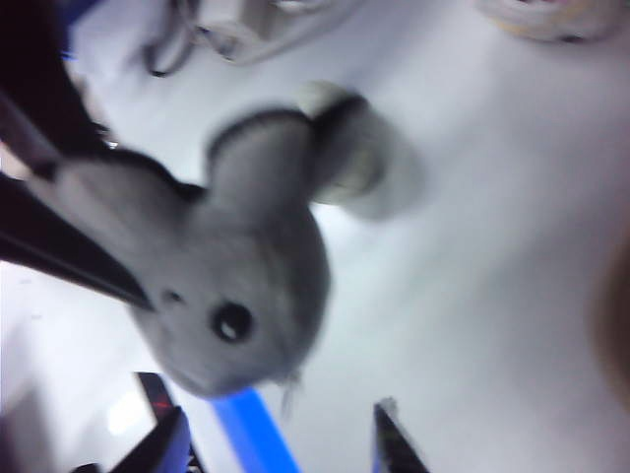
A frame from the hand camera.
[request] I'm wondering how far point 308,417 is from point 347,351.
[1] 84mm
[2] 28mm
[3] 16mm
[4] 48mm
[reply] 4
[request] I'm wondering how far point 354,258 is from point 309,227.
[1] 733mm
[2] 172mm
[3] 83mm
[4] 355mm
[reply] 2
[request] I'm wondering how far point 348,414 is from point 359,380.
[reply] 20mm
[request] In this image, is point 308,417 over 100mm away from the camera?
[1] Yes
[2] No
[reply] 1
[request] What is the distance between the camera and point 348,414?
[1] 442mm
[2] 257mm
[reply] 2
